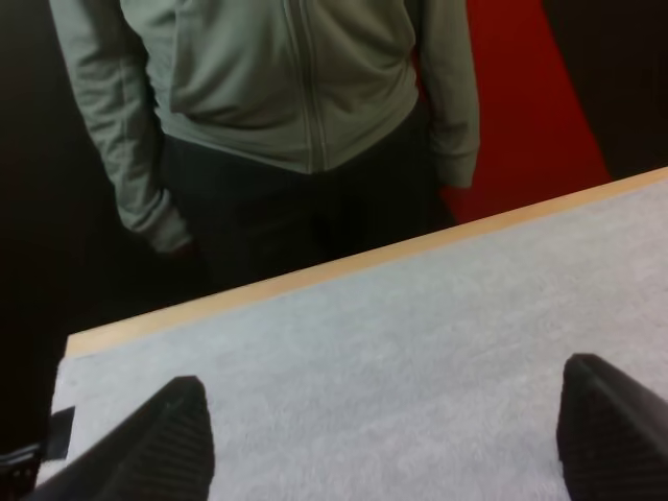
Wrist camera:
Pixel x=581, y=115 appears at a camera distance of 1.06 meters.
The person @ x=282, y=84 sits 0.73 meters from the camera.
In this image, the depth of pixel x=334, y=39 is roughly 0.71 meters.
